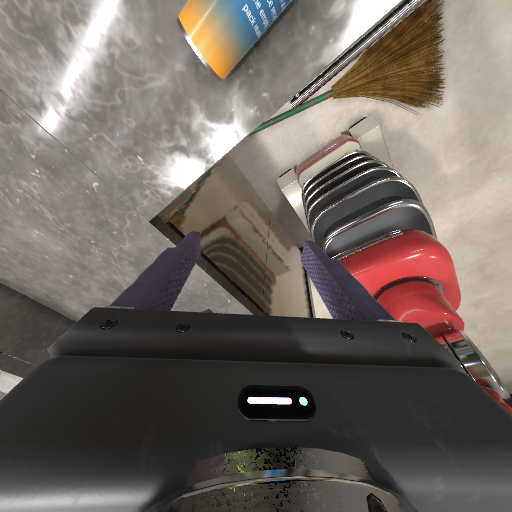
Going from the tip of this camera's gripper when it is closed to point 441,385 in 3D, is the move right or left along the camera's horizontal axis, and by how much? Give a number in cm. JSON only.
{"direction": "right", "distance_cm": 5.7}

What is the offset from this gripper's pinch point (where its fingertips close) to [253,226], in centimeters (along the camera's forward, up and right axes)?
(71.7, 12.6, -0.8)

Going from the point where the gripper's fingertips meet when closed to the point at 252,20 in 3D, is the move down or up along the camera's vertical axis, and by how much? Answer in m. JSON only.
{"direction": "up", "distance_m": 0.227}

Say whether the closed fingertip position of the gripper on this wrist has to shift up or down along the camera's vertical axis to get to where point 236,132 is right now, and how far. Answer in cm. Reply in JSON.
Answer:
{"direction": "up", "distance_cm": 18.2}

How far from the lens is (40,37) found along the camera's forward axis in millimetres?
267

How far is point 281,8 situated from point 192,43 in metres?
0.098

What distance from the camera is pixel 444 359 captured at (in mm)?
67

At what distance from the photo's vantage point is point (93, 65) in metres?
0.280

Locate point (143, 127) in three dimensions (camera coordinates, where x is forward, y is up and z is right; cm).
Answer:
(32.1, 20.4, -17.8)

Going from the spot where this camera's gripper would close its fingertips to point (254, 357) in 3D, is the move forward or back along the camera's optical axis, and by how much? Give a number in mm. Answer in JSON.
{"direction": "back", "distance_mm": 146}

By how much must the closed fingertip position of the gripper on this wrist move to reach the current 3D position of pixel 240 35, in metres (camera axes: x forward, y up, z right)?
(0.002, 0.220, -0.012)

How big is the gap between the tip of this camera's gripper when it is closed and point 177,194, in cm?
25.4

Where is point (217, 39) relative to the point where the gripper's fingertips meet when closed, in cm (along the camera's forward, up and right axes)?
(0.0, 21.3, -3.6)

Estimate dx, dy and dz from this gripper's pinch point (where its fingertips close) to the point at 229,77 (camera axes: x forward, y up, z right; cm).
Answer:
(6.6, 23.2, -3.2)

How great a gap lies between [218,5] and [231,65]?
47mm

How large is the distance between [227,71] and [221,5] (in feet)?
0.171

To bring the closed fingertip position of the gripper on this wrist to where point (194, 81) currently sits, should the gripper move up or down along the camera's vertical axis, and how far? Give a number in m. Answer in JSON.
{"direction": "up", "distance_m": 0.232}

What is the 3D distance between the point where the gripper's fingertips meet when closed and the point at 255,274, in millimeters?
541

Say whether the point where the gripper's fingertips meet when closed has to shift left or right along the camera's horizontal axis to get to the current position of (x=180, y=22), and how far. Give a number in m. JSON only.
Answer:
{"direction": "left", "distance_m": 0.074}

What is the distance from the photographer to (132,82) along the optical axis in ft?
0.942
